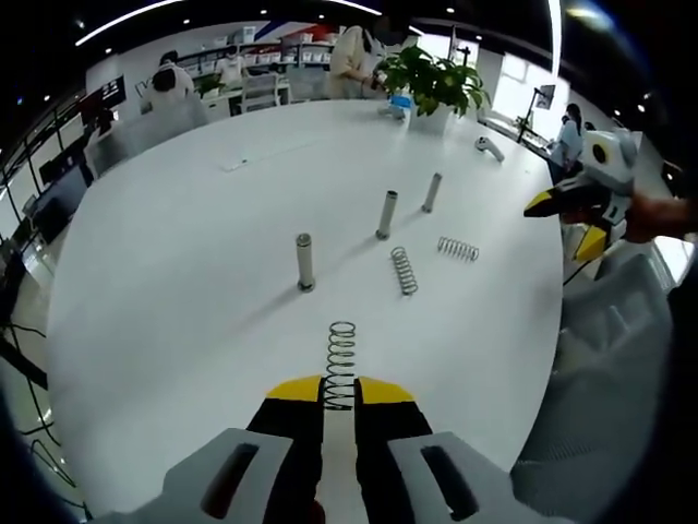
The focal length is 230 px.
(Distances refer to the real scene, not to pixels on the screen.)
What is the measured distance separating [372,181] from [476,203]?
0.625ft

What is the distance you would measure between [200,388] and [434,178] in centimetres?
34.4

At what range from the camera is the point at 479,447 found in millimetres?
118

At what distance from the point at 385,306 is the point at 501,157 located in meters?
0.765

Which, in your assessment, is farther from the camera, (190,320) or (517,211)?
(517,211)

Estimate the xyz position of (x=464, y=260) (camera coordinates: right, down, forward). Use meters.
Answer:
(0.145, -0.014, 0.250)

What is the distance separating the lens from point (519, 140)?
5.742 ft

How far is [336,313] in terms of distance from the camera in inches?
7.66

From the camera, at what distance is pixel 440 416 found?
0.139 metres

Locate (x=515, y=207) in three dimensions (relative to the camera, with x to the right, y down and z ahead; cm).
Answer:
(36.0, -13.3, 37.0)

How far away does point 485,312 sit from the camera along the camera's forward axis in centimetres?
20.3

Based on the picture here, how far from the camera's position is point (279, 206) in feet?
0.953

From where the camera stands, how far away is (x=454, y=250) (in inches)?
10.21

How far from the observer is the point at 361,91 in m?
1.122

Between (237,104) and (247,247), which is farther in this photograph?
(237,104)

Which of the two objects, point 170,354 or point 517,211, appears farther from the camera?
point 517,211

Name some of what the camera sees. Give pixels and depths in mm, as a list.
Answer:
- spring (340, 352): 172 mm

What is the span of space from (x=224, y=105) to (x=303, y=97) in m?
0.926
